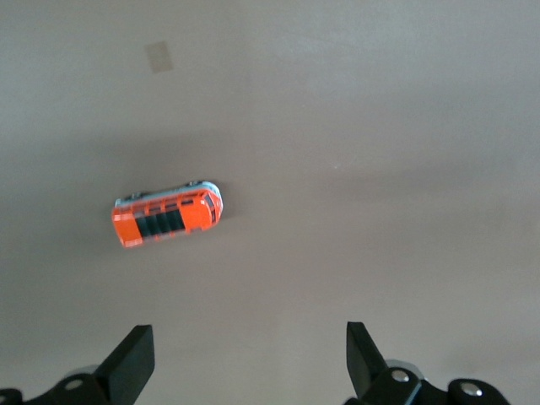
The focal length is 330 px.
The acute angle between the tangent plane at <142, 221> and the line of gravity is 86 degrees.
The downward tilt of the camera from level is 69 degrees.
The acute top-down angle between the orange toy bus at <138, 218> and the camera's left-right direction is 12 degrees.
